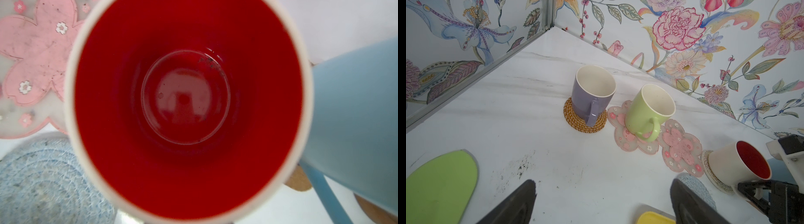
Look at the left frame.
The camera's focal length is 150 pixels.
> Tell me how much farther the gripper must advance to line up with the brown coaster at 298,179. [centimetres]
2.6 centimetres
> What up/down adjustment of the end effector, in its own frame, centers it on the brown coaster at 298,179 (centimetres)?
down: 4.5 centimetres
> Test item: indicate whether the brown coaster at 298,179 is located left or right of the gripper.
right
